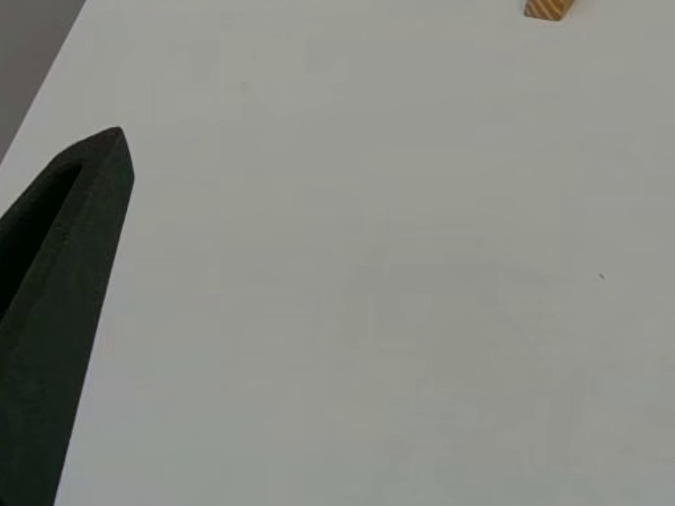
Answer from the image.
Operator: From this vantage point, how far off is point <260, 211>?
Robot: 44.2 cm
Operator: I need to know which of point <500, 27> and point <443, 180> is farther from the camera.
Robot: point <500, 27>
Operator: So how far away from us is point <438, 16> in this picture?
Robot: 54.8 cm
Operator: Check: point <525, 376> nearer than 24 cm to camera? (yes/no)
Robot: no
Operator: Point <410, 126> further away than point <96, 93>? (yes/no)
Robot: no
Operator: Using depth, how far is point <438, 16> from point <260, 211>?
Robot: 20.0 cm
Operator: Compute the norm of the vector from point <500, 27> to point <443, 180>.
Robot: 15.0 cm
